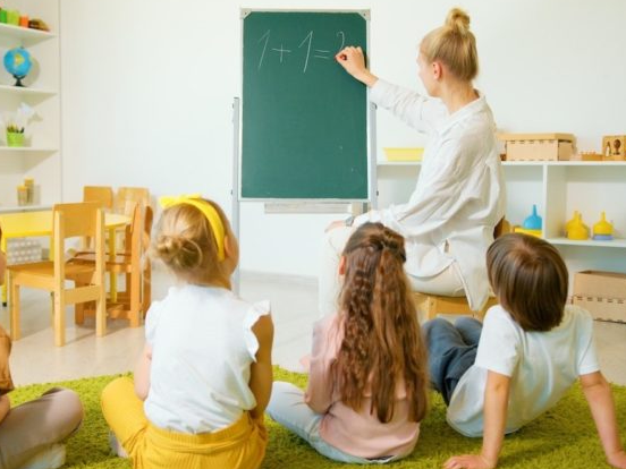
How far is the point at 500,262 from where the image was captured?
228 cm

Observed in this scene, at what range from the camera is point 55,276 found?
12.6 feet

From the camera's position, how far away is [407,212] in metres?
3.00

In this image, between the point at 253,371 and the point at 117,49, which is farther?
the point at 117,49

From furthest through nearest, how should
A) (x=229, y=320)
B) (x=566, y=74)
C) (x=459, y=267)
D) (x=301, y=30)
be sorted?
(x=566, y=74) > (x=301, y=30) > (x=459, y=267) > (x=229, y=320)

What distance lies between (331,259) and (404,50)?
107 inches

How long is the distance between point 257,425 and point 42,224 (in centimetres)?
230

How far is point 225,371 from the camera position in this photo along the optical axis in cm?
202

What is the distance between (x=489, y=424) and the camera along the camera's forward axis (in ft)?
7.40

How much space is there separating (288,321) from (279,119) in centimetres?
130

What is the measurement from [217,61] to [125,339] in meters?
2.75

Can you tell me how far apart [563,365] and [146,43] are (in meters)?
4.91

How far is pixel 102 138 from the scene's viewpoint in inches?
266

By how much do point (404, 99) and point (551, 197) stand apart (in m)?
1.62

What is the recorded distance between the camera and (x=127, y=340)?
158 inches

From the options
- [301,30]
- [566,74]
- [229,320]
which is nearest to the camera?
[229,320]

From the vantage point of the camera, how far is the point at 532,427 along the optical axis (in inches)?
108

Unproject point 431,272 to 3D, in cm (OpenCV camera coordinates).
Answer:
(41, 13, 295)

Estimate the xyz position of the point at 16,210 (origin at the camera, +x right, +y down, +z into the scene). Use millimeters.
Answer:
(-2380, -196, 6611)

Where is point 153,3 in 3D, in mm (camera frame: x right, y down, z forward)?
(-1219, -1767, 6366)

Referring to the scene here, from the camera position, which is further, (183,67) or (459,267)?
(183,67)

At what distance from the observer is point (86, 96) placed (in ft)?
22.2

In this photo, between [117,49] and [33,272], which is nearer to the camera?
[33,272]
